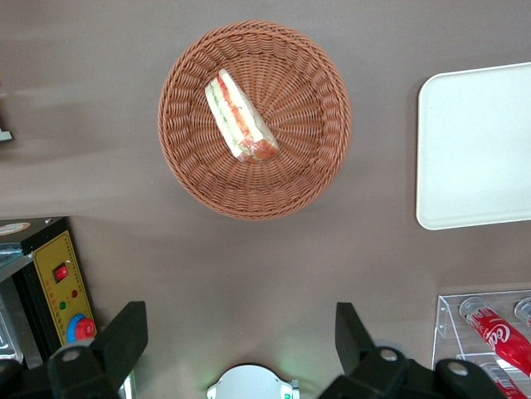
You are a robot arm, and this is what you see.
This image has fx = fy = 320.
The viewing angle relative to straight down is 17°.
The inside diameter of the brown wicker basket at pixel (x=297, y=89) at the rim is 0.273 m.
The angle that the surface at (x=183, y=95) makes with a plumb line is 27°.
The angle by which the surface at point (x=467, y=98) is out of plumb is 90°.
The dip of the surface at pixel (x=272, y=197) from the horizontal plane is 55°.
